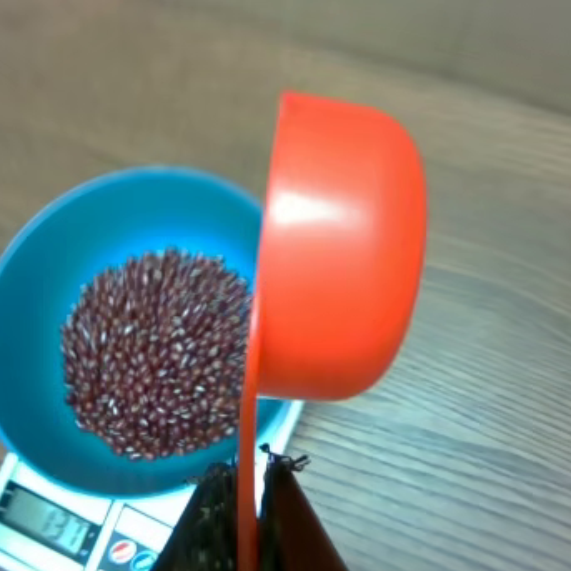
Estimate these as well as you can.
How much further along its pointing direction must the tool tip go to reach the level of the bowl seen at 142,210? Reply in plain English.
Along the gripper's pointing direction, the bowl seen at 142,210 lies ahead of the fingertips by 228 millimeters.

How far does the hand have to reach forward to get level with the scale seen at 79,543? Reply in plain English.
Depth-wise, along the approach, the scale seen at 79,543 lies in front of the fingers by 149 millimeters.

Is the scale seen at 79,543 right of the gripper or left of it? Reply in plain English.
Relative to the end effector, the scale seen at 79,543 falls on the left.

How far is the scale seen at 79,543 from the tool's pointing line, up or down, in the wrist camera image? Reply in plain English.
The tool-frame vertical offset from the gripper line to the scale seen at 79,543 comes out to 188 millimeters down.

